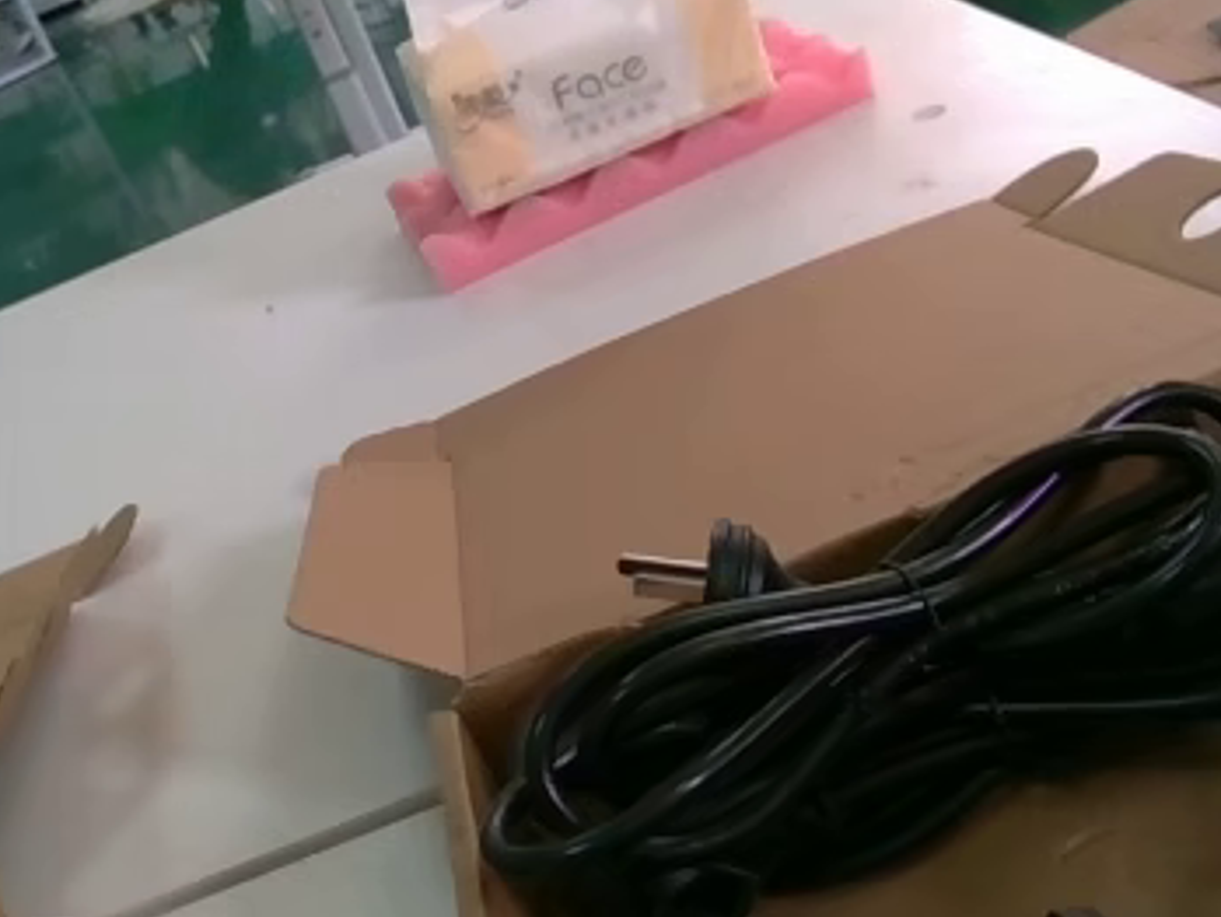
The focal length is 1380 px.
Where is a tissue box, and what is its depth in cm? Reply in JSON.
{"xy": [613, 54], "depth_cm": 62.6}
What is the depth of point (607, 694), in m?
0.297
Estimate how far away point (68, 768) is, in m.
0.461
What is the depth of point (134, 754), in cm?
45.3
